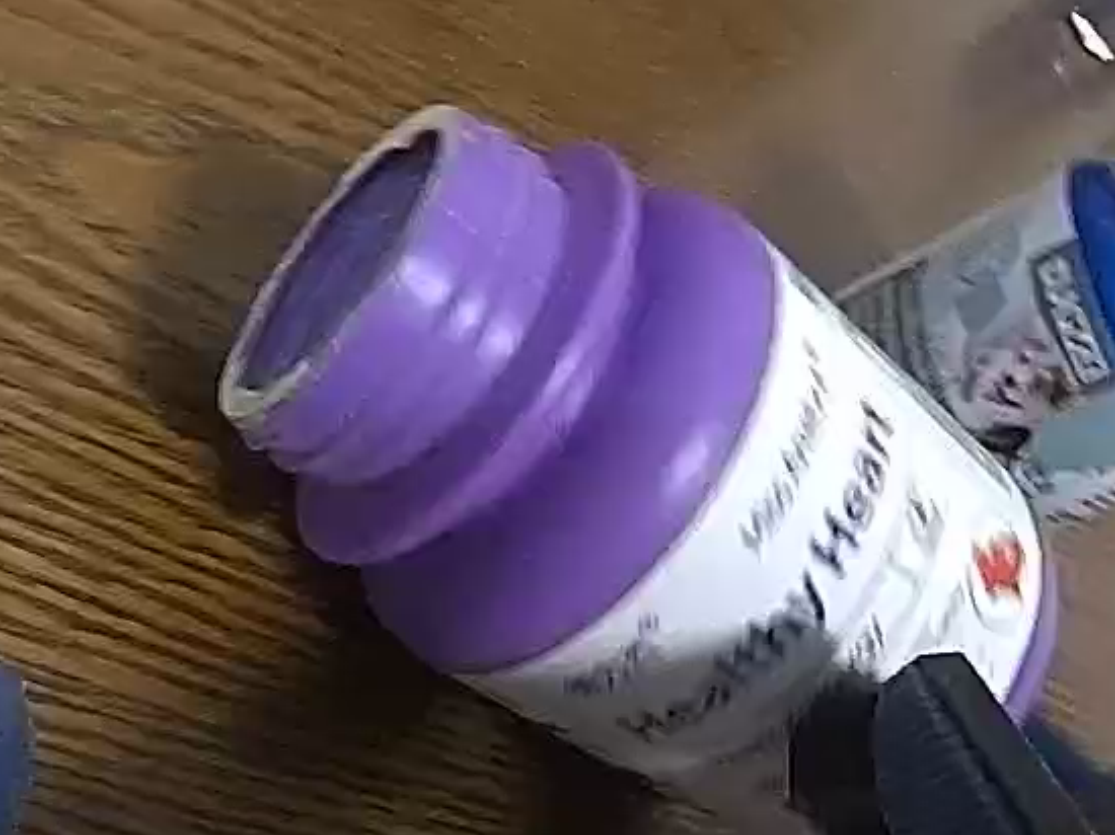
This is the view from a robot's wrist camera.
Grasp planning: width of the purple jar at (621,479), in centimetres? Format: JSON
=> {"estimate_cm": 7.6}
